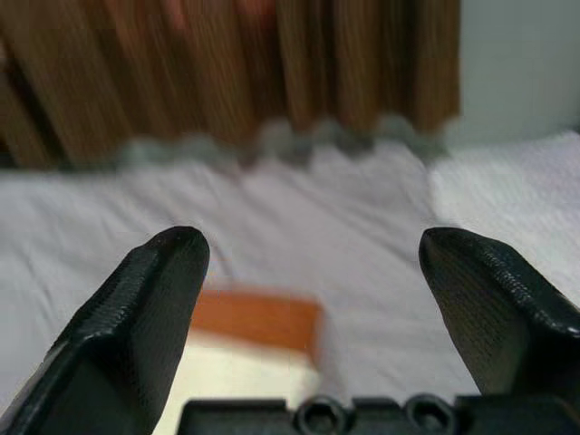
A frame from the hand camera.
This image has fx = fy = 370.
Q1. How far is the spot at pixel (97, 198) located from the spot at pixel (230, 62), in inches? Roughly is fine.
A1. 18

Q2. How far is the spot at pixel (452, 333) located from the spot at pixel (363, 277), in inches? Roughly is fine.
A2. 19

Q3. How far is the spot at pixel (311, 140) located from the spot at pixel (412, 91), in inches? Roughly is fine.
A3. 11

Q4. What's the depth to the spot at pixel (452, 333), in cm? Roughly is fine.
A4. 9

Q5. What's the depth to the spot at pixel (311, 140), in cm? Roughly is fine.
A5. 93

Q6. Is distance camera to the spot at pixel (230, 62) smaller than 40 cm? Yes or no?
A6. No.

